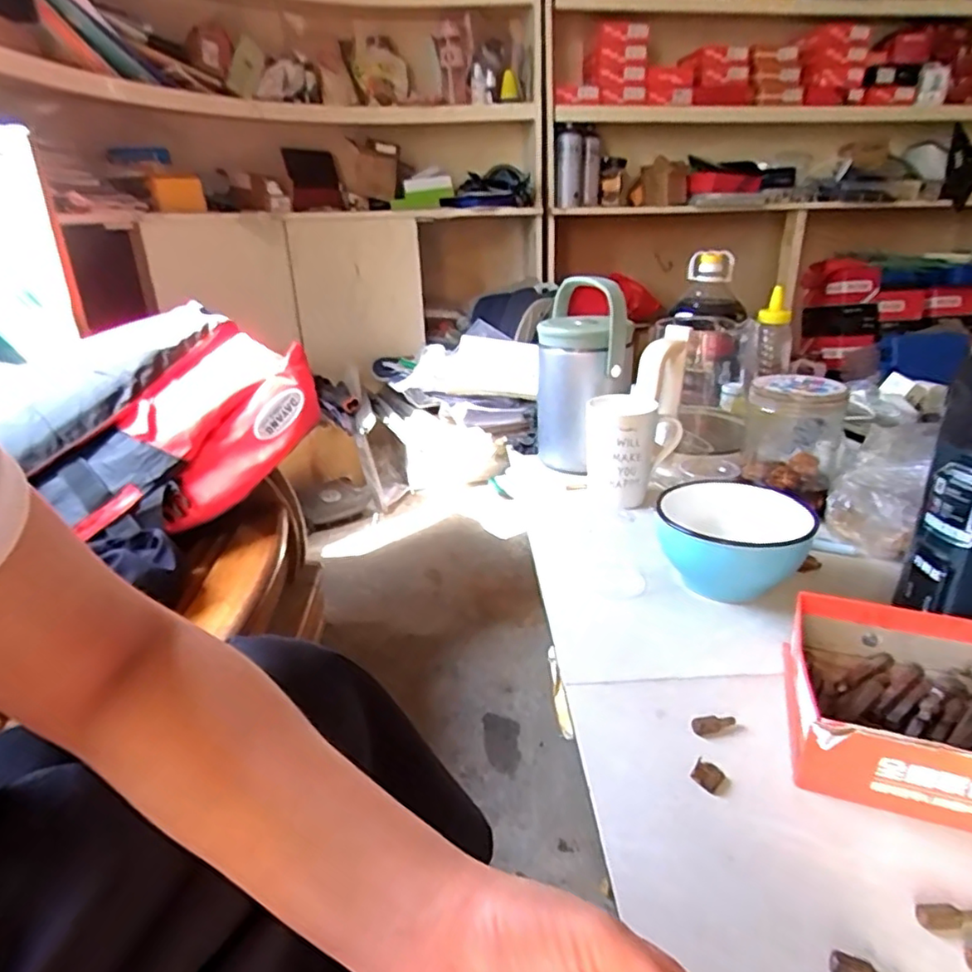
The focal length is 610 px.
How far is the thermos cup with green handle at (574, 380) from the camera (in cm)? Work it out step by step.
Edges: (587, 276), (583, 475)
True span ≈ 27.9 cm
Apparent span = √((587 − 583)² + (475 − 276)²) = 199 px
Distance = focal length × true span / apparent span = 610 × 27.9 / 199 = 85.5 cm
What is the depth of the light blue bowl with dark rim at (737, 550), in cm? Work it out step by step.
Edges: (656, 526), (819, 525)
True span ≈ 15.6 cm
Apparent span = √((819 − 656)² + (526 − 525)²) = 163 px
Distance = focal length × true span / apparent span = 610 × 15.6 / 163 = 58.4 cm
